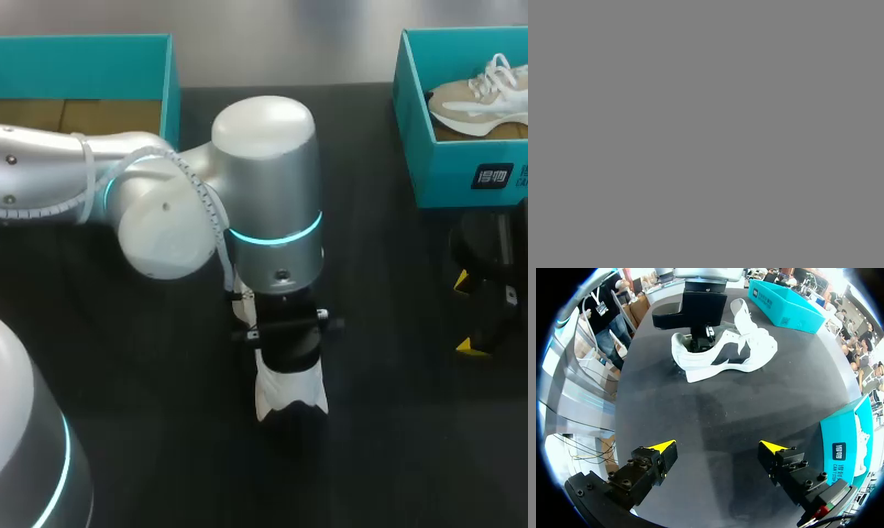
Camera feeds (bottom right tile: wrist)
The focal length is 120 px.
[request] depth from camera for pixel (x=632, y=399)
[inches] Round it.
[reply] 11 in
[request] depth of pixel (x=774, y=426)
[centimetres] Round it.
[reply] 25 cm
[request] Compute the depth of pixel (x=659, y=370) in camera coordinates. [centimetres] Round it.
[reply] 30 cm
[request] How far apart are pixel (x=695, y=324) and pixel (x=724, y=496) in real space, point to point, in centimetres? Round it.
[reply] 36 cm
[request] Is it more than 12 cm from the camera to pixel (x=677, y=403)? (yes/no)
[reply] yes
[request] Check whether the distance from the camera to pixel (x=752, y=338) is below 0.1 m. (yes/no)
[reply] no
